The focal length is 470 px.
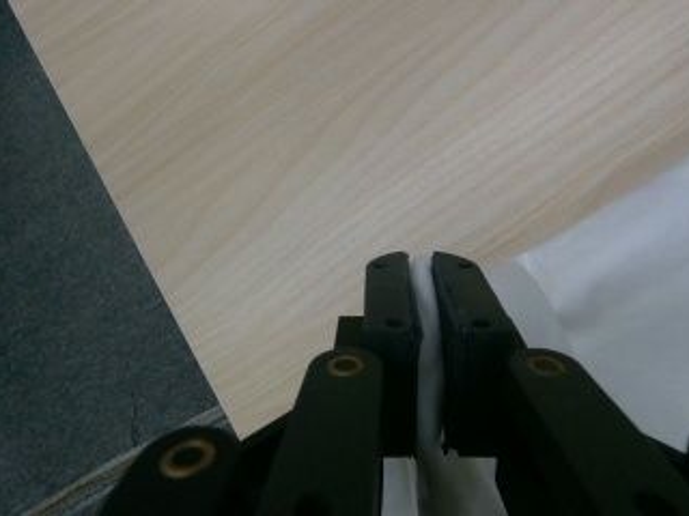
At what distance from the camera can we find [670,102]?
0.675 ft

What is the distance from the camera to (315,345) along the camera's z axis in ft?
0.779

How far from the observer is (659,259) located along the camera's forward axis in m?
0.202

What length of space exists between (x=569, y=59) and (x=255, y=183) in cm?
17.0

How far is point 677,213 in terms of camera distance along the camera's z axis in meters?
0.201

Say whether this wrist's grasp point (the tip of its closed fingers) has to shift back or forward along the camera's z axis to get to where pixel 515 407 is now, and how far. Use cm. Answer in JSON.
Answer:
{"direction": "back", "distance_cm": 4.8}

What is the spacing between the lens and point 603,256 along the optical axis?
0.208 metres

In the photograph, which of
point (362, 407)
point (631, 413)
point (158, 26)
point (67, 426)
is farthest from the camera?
point (67, 426)

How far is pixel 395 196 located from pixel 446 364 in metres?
0.159

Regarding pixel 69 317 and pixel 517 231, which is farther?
pixel 69 317

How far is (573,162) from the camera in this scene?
0.704 feet

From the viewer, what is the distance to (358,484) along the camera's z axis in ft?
0.158

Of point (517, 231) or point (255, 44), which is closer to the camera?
point (517, 231)

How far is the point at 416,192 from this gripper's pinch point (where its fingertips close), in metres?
0.127

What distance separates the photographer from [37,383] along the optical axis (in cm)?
107.7

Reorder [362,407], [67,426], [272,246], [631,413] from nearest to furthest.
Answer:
[362,407] → [631,413] → [272,246] → [67,426]

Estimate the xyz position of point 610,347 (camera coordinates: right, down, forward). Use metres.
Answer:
(0.122, 0.041, 0.205)

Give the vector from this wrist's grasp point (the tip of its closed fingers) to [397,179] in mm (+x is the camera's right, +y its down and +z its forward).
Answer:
(8, -47, 122)

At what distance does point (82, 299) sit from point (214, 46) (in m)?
0.963

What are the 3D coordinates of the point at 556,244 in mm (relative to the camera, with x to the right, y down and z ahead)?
(100, -7, 213)

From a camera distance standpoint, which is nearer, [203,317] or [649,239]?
[649,239]

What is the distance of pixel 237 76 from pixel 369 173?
0.093 metres

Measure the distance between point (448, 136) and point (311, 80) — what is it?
8.0 cm

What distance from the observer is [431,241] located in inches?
8.97

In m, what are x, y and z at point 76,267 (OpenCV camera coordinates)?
(-0.587, 0.021, 1.073)

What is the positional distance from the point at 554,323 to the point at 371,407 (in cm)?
17.7

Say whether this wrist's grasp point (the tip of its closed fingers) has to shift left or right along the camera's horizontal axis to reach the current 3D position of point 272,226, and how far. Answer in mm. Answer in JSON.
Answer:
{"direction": "left", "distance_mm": 56}
